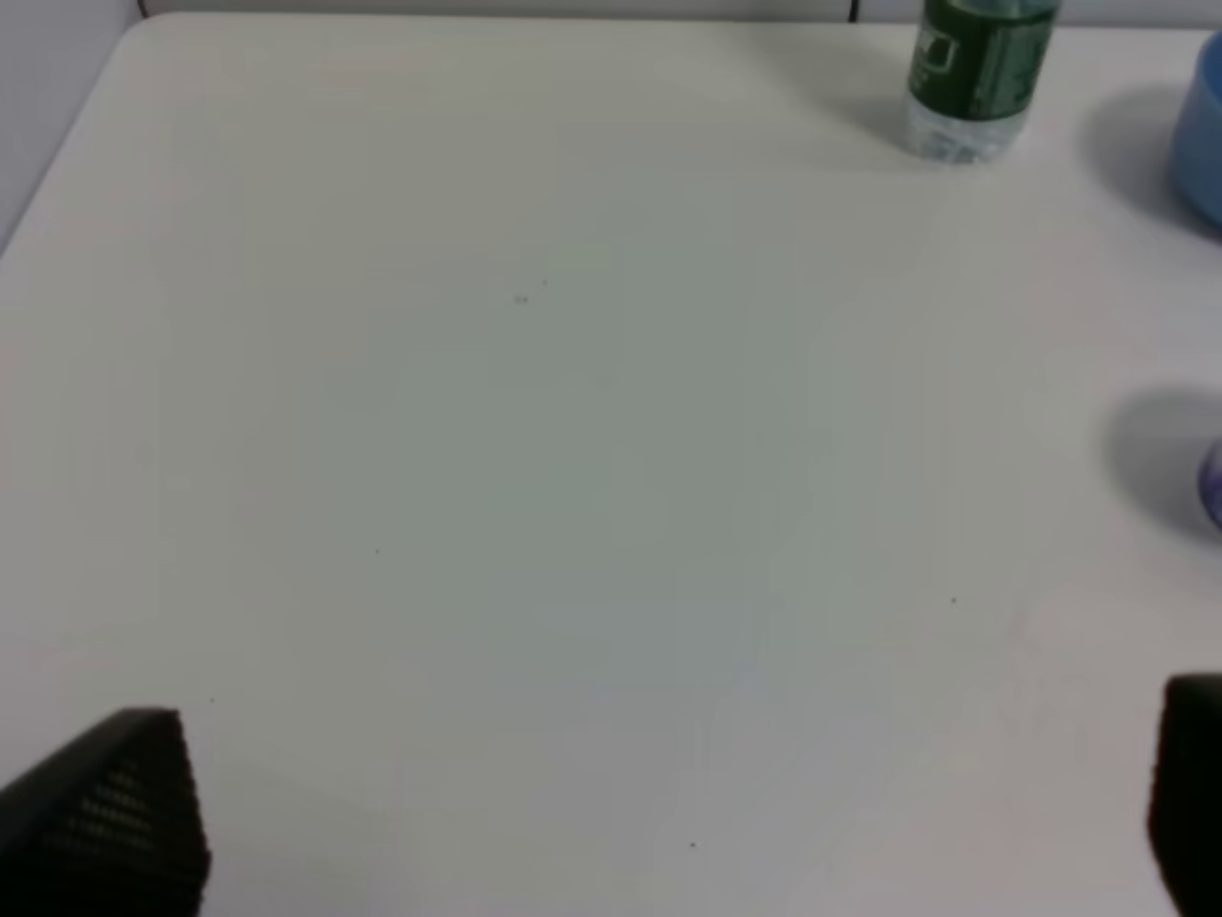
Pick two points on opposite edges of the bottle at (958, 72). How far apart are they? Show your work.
Physical size ≈ 5.4 cm
Opposite edges: (914, 63), (1033, 88)
Size in pixels = √((1033 - 914)² + (88 - 63)²) = 122 px
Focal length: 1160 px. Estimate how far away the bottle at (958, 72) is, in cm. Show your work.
Distance from the camera = focal length × physical size / size in pixels = 1160 × 5.4 / 122 = 51.3 cm
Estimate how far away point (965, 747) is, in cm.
35.7
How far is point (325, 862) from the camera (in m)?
0.33
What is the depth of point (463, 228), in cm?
52.3
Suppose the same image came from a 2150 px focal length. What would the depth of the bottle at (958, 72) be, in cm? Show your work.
Distance from the camera = focal length × physical size / size in pixels = 2150 × 5.4 / 122 = 95.2 cm
